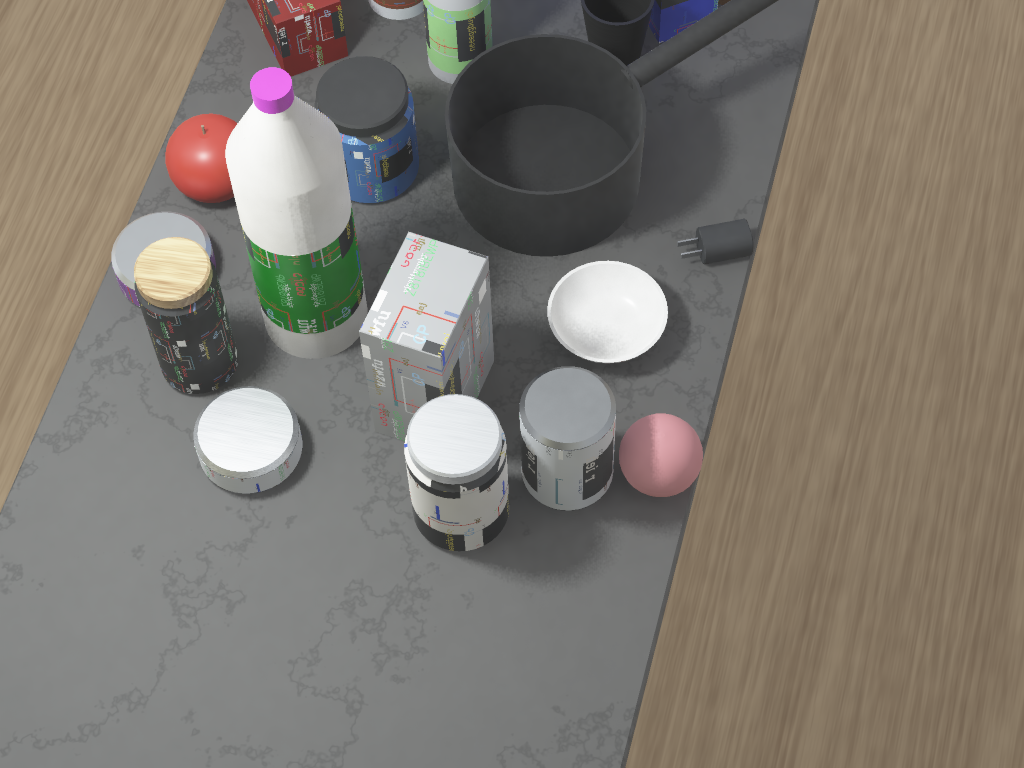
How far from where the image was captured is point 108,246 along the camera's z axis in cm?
287.4

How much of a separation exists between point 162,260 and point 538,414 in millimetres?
318

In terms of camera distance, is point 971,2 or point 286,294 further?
point 971,2

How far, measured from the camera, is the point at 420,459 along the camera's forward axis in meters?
1.514

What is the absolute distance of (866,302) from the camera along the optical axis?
280.1 centimetres

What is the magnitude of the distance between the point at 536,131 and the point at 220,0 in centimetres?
140.7

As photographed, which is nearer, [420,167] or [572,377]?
[572,377]

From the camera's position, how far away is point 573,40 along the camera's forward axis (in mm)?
1755

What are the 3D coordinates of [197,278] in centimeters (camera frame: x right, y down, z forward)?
(-24.4, -8.2, 157.6)

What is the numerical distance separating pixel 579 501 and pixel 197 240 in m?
0.403

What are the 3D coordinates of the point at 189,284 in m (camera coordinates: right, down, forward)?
(-0.249, -0.077, 1.574)

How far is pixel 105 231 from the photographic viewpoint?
2887mm

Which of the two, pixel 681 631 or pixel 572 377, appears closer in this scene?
pixel 572 377

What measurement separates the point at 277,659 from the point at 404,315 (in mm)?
285

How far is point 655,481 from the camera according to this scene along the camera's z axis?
1.592 metres

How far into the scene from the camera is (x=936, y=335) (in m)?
2.772

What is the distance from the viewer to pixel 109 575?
1.612 metres
